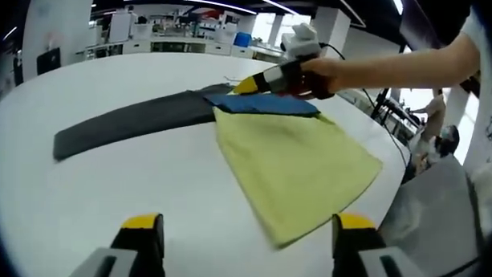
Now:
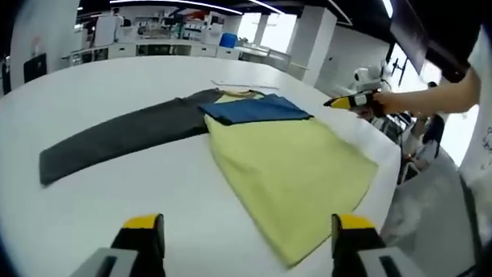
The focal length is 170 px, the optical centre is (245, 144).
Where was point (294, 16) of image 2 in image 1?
[309, 17]
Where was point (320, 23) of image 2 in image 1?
[334, 25]
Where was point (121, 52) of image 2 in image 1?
[136, 48]
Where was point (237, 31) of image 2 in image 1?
[252, 31]
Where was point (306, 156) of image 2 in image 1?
[309, 148]
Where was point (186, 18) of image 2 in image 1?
[201, 17]
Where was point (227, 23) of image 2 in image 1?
[241, 23]
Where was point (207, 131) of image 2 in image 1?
[214, 119]
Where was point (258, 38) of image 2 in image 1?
[273, 39]
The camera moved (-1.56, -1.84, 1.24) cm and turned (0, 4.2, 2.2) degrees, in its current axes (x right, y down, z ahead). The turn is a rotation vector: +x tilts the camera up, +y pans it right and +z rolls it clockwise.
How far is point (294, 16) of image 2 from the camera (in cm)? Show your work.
In image 1: (309, 17)
Lens distortion: too large to triangulate
Depth by eye ≈ 453.7 cm
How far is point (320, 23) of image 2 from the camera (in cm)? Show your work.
In image 1: (334, 25)
Lens distortion: too large to triangulate
Depth by eye ≈ 329.2 cm
